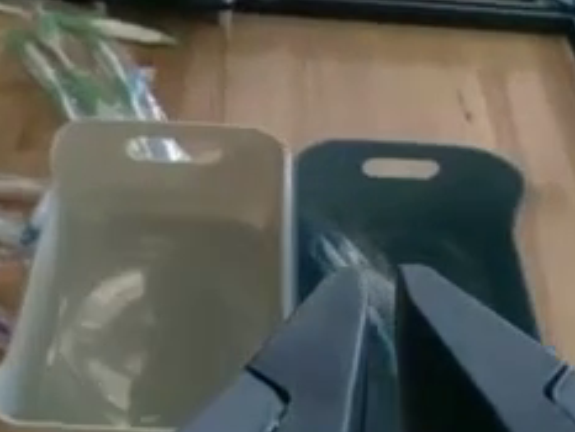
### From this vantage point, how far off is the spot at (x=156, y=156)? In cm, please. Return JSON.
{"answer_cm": 49.6}

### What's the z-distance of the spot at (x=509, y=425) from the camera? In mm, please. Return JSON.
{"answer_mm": 65}

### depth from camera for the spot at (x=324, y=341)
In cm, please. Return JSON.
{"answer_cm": 8.0}

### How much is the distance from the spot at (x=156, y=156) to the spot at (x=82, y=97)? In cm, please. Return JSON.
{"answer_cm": 12.6}

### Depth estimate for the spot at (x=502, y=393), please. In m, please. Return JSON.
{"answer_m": 0.070}

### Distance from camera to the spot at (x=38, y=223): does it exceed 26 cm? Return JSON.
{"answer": true}

